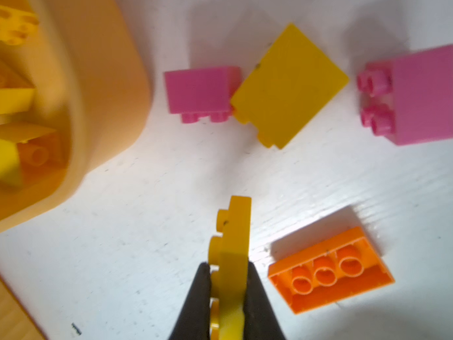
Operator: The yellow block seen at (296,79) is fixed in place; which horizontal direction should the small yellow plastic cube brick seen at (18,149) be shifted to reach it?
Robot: right
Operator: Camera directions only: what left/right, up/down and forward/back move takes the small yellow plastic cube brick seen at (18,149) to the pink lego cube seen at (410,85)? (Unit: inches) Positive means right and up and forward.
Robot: [8.0, 0.9, -2.5]
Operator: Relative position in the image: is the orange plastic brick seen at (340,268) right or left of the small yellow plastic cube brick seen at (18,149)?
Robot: right
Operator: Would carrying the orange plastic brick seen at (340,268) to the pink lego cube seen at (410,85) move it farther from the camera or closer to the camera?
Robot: closer
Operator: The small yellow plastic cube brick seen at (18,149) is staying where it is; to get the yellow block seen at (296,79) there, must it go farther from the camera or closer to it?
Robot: farther
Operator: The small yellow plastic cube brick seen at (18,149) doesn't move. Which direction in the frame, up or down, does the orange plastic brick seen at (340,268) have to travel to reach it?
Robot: up
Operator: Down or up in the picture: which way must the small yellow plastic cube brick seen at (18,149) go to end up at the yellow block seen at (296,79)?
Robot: up
